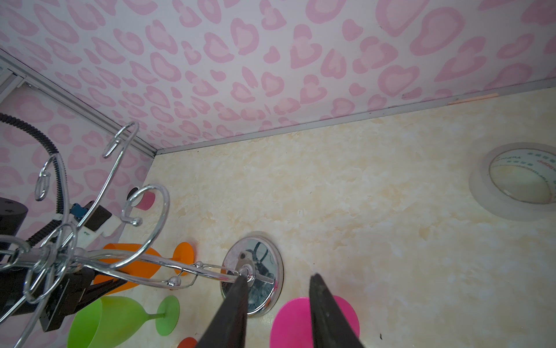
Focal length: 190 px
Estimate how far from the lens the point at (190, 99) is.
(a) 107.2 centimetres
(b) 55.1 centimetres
b

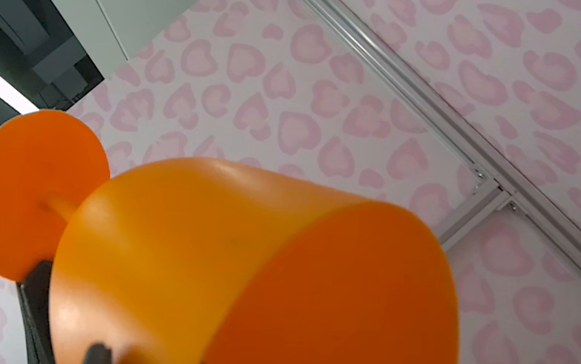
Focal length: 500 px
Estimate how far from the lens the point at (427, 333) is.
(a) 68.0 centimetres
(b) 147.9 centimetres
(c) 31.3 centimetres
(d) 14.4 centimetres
d

